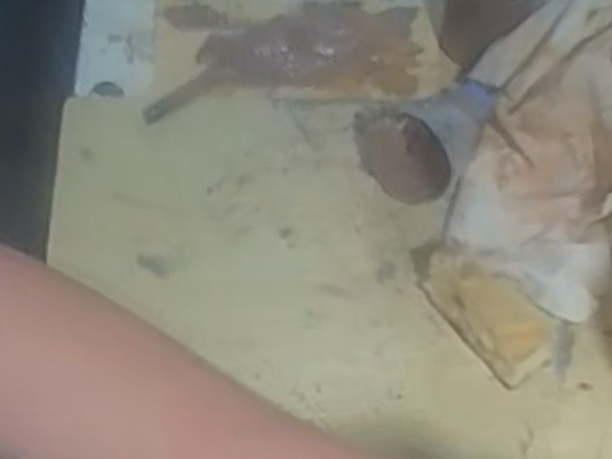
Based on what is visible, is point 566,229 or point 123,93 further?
point 123,93

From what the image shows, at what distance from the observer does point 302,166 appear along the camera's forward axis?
0.668 m

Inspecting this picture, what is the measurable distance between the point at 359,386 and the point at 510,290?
4.50 inches

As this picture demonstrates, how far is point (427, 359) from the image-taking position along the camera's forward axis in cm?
60.0

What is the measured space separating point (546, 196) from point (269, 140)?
194mm

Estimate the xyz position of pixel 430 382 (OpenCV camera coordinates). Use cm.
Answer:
(7.6, 9.3, 59.3)

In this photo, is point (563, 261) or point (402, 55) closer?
point (563, 261)

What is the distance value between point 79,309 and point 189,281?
241 mm

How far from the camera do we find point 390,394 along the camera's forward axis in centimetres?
58.7

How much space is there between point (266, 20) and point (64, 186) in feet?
0.721

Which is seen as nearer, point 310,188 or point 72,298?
point 72,298

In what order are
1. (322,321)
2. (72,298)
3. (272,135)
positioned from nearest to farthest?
1. (72,298)
2. (322,321)
3. (272,135)

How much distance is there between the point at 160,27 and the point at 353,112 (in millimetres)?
171

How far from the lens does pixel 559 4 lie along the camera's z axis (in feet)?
2.182

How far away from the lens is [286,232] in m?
0.642

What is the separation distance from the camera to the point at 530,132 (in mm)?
668

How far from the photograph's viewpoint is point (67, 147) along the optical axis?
0.661m

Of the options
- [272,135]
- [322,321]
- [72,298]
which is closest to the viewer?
[72,298]

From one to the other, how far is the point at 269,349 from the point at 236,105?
0.193 m

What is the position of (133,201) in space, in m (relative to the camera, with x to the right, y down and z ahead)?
(-0.115, -0.019, 0.638)

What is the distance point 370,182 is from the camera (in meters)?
0.664

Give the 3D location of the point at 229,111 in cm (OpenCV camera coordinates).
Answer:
(-5.6, -8.6, 69.2)

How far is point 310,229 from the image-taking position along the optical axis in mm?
645
